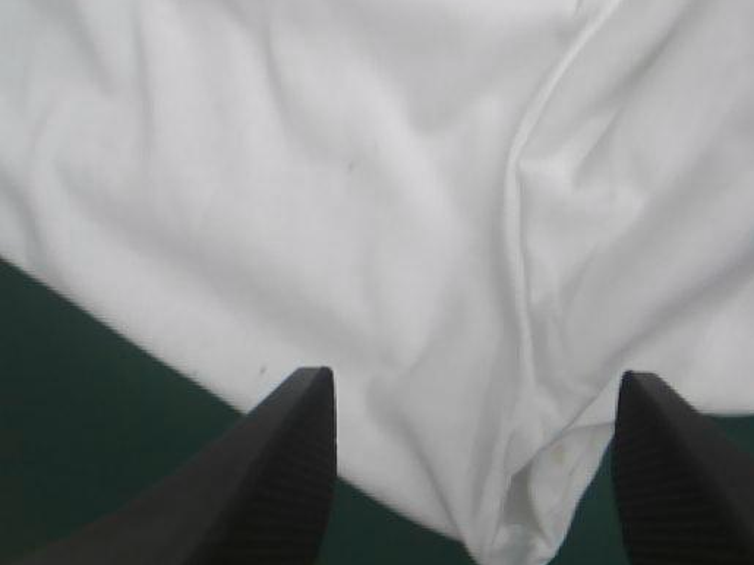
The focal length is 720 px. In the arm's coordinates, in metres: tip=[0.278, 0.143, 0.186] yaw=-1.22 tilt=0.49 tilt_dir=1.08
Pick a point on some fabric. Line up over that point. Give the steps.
Fabric: at (483, 163)
Where the gripper would land: (584, 336)
Gap right in the image ≈ -0.032 m
Gap up in the image ≈ 0.053 m
Image right, in the arm's axes = (cos(yaw), sin(yaw)) = (cos(-1.22), sin(-1.22)) = (0.344, -0.939)
Image up, in the arm's axes = (-sin(yaw), cos(yaw)) = (0.939, 0.344)
Move = gap right × image right + gap up × image up = -0.032 × (0.344, -0.939) + 0.053 × (0.939, 0.344) = (0.039, 0.048) m
Goal = tip + move = (0.278, 0.143) + (0.039, 0.048) = (0.317, 0.191) m
Distance to move = √(0.039² + 0.048²) = 0.062 m
Lined up before the move (within 0.02 m)? 0.062 ≥ 0.02, so no
